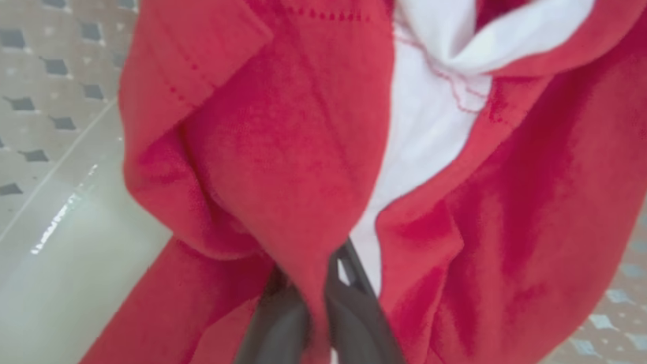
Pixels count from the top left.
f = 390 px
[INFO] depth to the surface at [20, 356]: 5 inches
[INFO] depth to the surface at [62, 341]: 6 inches
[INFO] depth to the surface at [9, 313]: 5 inches
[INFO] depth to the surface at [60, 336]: 6 inches
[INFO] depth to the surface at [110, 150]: 6 inches
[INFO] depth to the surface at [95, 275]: 6 inches
